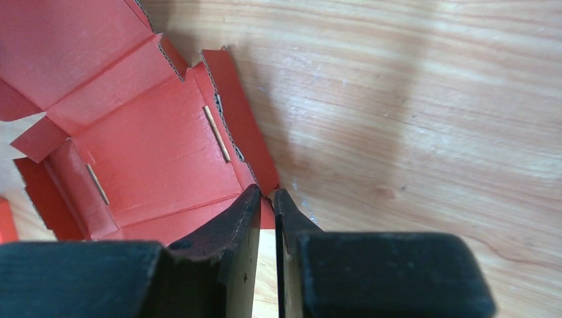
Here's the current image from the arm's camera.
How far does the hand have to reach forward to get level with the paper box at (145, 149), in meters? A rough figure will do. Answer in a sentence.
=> In the pointing direction, the distance still to close between the jaws and the paper box at (145, 149) is 0.04 meters.
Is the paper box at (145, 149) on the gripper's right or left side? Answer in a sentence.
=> To center on the paper box at (145, 149), the arm must translate left.
